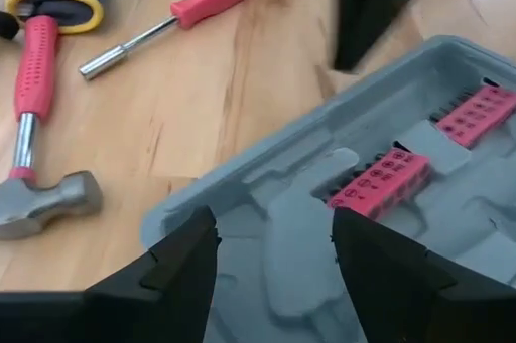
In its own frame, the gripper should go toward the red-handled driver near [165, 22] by 7.5 cm left and 7.7 cm up.
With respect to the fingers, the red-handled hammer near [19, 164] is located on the left.
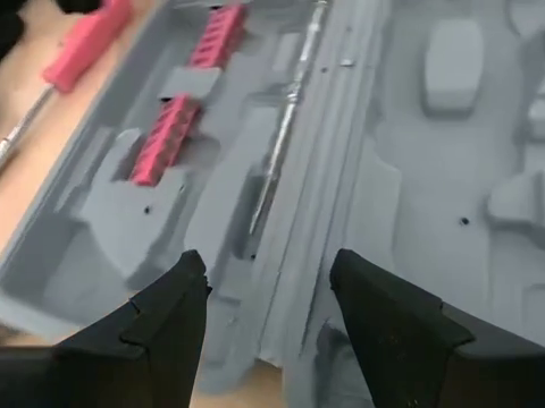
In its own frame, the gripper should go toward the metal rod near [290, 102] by 1.0 cm right and 4.3 cm up.
